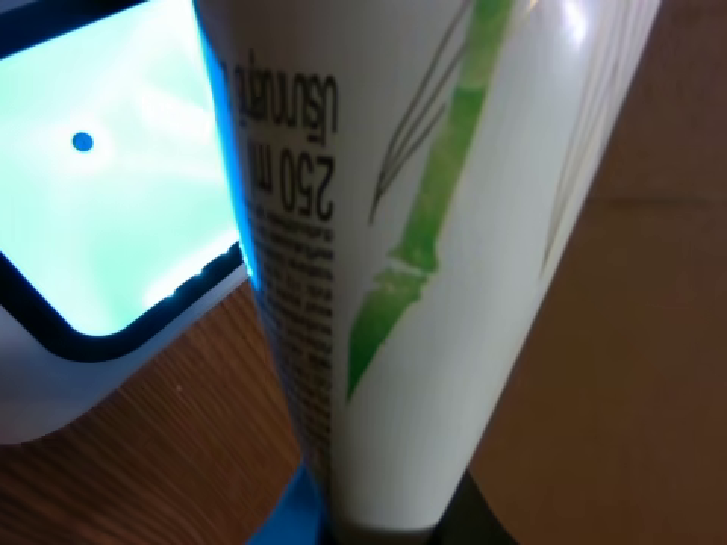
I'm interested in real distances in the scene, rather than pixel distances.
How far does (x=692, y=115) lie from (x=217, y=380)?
8.88 inches

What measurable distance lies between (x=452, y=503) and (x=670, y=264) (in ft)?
0.623

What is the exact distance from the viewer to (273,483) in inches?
10.98

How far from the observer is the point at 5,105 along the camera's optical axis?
0.092m

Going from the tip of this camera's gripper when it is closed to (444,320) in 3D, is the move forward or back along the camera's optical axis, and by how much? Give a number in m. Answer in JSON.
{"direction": "back", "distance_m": 0.041}

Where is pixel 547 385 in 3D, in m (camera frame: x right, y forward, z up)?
(0.108, 0.284, -0.066)

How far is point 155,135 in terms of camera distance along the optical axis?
112 millimetres

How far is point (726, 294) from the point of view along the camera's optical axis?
20.4cm

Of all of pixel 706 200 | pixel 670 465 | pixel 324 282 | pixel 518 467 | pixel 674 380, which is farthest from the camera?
pixel 518 467

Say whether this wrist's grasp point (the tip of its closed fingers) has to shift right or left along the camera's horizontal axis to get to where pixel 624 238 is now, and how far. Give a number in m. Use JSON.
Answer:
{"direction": "right", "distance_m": 0.109}

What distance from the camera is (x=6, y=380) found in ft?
0.353

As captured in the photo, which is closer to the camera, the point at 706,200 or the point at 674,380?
the point at 706,200

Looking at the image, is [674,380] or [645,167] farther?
[674,380]

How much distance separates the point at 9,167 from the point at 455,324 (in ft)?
0.300

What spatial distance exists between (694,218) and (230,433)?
0.753ft

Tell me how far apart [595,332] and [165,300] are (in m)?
0.209

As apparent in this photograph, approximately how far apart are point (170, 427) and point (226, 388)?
0.113ft

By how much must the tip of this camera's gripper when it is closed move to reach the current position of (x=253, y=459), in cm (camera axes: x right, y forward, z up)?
(-6.1, 16.9, -6.5)

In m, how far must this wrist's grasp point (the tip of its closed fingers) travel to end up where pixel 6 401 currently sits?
0.084

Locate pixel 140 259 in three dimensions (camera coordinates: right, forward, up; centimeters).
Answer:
(-5.2, 11.7, 0.3)

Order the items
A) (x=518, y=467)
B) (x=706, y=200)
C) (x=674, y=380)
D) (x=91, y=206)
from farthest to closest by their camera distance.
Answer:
1. (x=518, y=467)
2. (x=674, y=380)
3. (x=706, y=200)
4. (x=91, y=206)

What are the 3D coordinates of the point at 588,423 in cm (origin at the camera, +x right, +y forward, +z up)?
(13.6, 29.1, -9.1)

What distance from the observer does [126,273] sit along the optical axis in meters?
0.115

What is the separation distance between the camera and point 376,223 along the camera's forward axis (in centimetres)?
5.0

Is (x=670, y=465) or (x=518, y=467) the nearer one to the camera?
(x=670, y=465)

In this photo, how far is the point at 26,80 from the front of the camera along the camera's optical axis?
0.308 feet

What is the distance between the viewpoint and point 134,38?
104 mm
